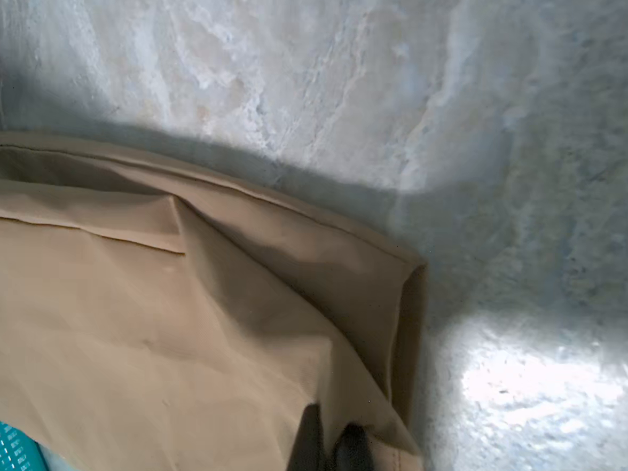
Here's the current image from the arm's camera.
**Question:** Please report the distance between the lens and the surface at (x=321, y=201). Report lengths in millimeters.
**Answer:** Somewhere near 121 millimeters.

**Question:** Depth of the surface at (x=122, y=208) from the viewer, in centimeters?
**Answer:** Maybe 14.6 centimeters.

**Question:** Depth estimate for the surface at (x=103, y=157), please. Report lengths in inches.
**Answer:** Roughly 6.4 inches from the viewpoint.

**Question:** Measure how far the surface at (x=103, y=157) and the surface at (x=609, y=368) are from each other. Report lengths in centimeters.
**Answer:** The distance is about 19.4 centimeters.

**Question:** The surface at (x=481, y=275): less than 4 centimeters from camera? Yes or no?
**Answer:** no

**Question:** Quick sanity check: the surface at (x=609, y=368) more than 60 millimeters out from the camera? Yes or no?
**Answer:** yes

